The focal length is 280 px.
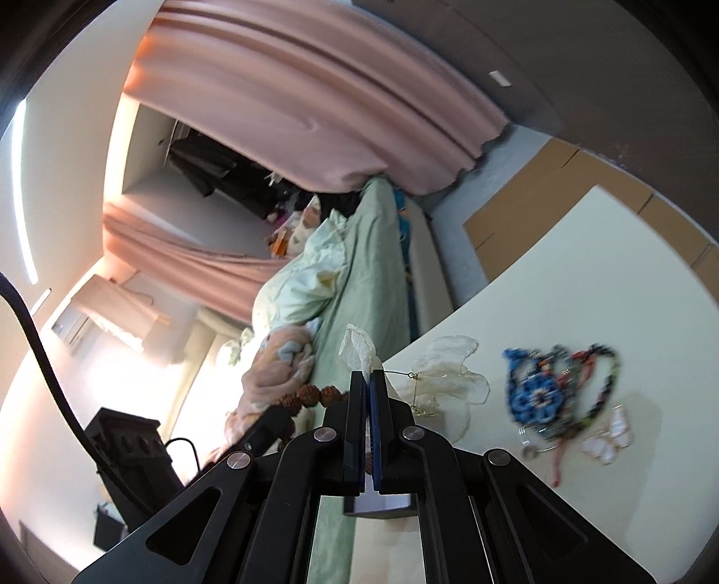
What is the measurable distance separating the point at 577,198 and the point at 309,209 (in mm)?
1544

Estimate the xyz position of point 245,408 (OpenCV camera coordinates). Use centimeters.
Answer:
(-33.6, 28.1, 70.2)

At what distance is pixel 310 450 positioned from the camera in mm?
69

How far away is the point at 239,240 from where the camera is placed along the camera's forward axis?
2.187 metres

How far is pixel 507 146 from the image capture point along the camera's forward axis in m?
1.185

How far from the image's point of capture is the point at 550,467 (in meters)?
0.149

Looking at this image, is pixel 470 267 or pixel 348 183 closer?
pixel 470 267

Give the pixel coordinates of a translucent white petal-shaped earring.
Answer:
[357, 346]

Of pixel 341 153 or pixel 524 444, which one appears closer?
pixel 524 444

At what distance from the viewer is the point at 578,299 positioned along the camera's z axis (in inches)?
7.61

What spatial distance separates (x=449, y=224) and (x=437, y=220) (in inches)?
6.50

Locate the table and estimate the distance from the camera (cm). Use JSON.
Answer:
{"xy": [584, 279], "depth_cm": 19.3}

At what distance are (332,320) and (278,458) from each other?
0.715m

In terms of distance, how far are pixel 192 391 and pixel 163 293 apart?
1.043m

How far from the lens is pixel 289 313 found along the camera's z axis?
920 mm

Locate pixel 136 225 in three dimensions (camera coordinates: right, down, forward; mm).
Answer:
(-1938, -718, 1695)

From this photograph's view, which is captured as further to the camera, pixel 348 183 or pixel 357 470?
pixel 348 183

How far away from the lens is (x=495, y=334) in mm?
272

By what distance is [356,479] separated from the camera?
6.5 centimetres
